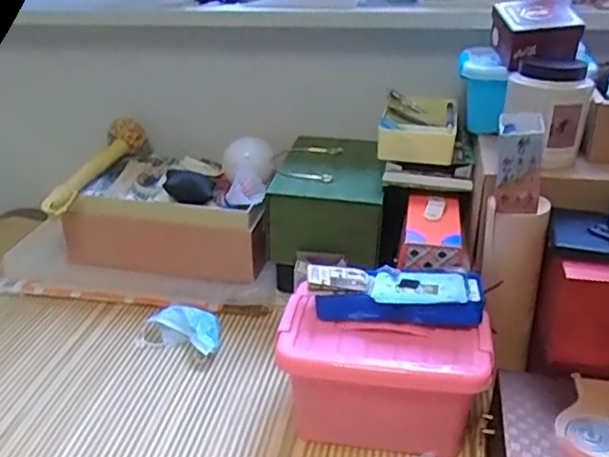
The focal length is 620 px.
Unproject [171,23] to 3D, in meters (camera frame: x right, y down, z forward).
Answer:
(-0.258, -0.399, 1.199)

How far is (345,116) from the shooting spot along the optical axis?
3.940 feet

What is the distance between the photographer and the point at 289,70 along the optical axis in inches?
46.41

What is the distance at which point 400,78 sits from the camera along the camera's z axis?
1092 millimetres

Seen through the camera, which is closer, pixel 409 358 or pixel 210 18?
pixel 409 358

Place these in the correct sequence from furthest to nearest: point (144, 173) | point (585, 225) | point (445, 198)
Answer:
point (144, 173), point (445, 198), point (585, 225)

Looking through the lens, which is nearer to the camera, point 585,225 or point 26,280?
point 585,225

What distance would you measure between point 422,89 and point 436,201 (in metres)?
0.262

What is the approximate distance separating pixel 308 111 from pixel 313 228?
34.0cm

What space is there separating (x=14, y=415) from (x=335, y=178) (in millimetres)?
602

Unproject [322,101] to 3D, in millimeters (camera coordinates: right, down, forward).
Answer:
(35, -246, 1197)

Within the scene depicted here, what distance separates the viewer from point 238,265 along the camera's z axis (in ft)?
3.447

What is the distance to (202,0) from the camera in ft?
3.871

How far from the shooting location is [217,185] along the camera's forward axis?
1.154 metres

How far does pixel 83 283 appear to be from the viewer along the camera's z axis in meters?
1.116

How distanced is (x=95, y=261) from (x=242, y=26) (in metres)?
0.510

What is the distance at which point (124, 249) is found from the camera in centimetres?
109.2

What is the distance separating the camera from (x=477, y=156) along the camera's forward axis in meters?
0.947

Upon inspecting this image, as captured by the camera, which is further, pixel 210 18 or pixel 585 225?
pixel 210 18

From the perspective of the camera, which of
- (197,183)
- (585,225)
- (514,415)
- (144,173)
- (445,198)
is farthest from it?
(144,173)

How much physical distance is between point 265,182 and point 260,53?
0.918ft

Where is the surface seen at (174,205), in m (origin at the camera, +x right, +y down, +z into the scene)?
(-0.220, -0.040, 1.042)
